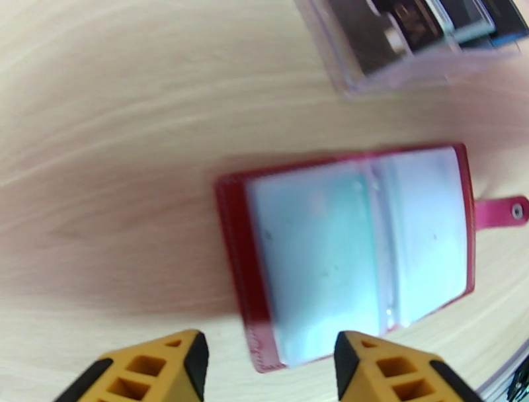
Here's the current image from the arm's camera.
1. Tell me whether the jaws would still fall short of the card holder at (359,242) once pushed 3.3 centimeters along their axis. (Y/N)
Y.
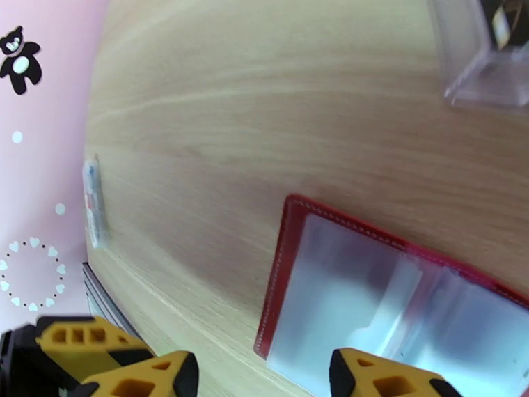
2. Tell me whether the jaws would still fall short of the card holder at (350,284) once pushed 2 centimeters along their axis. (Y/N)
Y.
